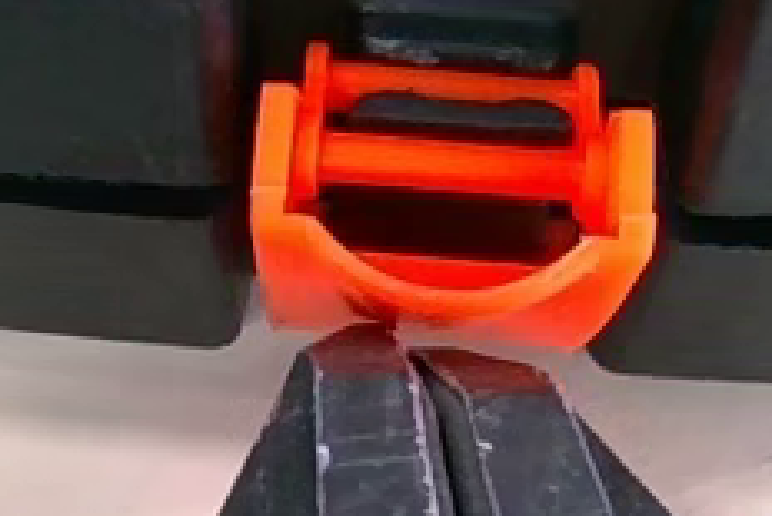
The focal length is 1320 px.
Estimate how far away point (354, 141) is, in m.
0.090
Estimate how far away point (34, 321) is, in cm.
12.5
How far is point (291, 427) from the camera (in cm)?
8.0
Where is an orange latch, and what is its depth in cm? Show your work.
Location: (381, 161)
Endpoints: (255, 182), (653, 212)
Span in the image = sqrt((653 - 255)^2 + (212 - 182)^2) = 399 px
Actual span: about 2.6 cm
Distance from the camera = focal length * actual span / span in the image = 1320 * 2.6 / 399 = 8.6 cm
